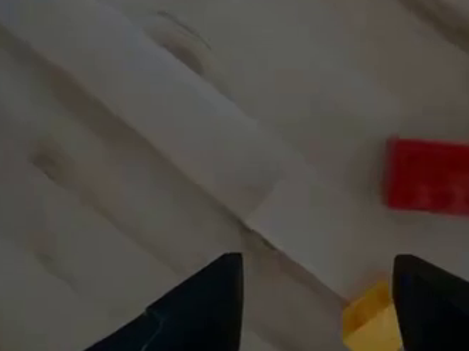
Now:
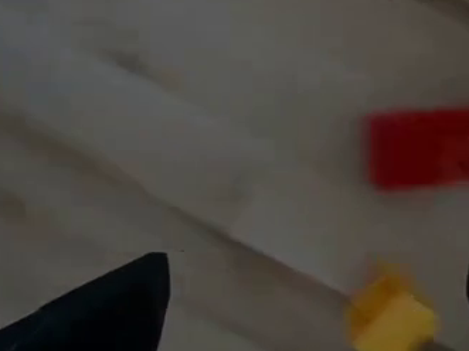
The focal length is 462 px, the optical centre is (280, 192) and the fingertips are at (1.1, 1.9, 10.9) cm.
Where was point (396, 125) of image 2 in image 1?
[413, 152]
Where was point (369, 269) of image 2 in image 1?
[367, 278]
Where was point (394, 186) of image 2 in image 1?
[403, 207]
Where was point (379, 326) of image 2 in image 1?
[367, 330]
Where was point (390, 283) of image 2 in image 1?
[383, 294]
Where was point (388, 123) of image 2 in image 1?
[407, 150]
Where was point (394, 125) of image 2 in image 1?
[412, 152]
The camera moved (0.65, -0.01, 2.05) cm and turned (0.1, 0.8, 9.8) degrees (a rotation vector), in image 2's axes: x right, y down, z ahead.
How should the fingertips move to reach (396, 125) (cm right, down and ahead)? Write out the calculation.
Same point in image 1: (413, 152)
Lens distortion: small
Corrected for the turn = (413, 152) rotated by (-0.1, -0.8, -9.8) degrees = (397, 132)
Parallax in y = 132 - 125 = 7 px, too small to triangulate
Depth by eye ≈ 19.0 cm
Right of the camera = (x - centre x) * depth / focal length = (396 - 280) * 19.0 / 462 = 4.8 cm
Down from the camera = (y - centre y) * depth / focal length = (125 - 192) * 19.0 / 462 = -2.8 cm
From the fingertips = (right, down, depth) - fingertips = (4.8, -2.8, 19.0) - (1.1, 1.9, 10.9) = (3.7, -4.7, 8.1) cm
If I closed now, would that point be between the fingertips? no
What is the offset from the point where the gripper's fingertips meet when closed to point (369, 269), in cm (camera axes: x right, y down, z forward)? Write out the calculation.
Same point in image 1: (367, 278)
Lens distortion: small
Corrected for the turn = (367, 278) rotated by (-0.1, -0.8, -9.8) degrees = (374, 263)
Parallax in y = 263 - 269 = -6 px, too small to triangulate
Depth by eye ≈ 21.9 cm
Right of the camera = (x - centre x) * depth / focal length = (369 - 280) * 21.9 / 462 = 4.2 cm
Down from the camera = (y - centre y) * depth / focal length = (269 - 192) * 21.9 / 462 = 3.6 cm
From the fingertips = (right, down, depth) - fingertips = (4.2, 3.6, 21.9) - (1.1, 1.9, 10.9) = (3.1, 1.7, 11.0) cm
If I closed now, would that point be between the fingertips? no
